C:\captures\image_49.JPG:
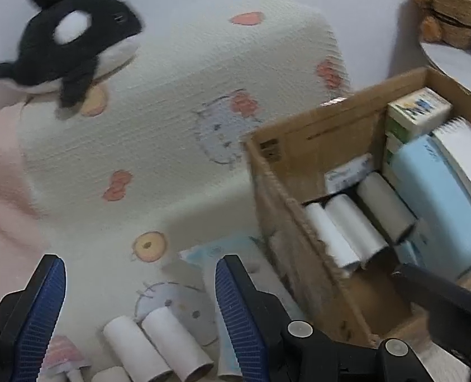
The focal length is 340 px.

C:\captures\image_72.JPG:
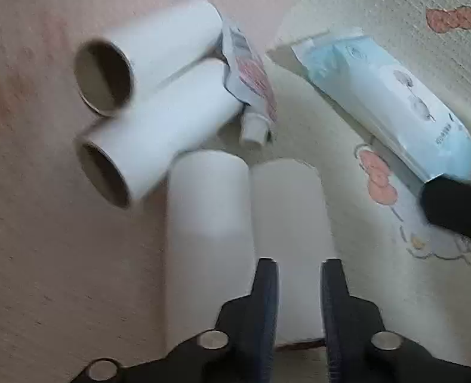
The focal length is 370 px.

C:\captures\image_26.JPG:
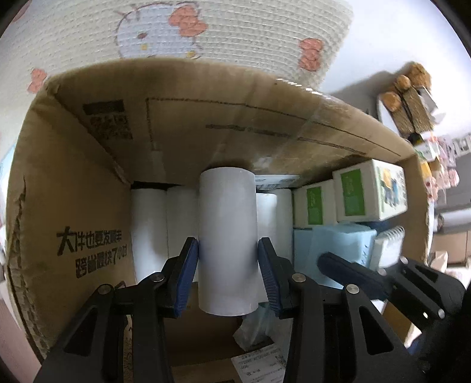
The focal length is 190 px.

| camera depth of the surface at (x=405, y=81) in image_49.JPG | 42 centimeters |
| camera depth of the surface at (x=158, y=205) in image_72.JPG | 21 centimeters |
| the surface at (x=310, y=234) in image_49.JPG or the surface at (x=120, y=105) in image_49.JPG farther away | the surface at (x=120, y=105) in image_49.JPG |
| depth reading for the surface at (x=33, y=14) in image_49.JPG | 39 centimeters |
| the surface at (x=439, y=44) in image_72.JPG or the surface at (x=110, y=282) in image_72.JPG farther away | the surface at (x=439, y=44) in image_72.JPG |
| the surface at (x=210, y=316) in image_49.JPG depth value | 43 centimeters |
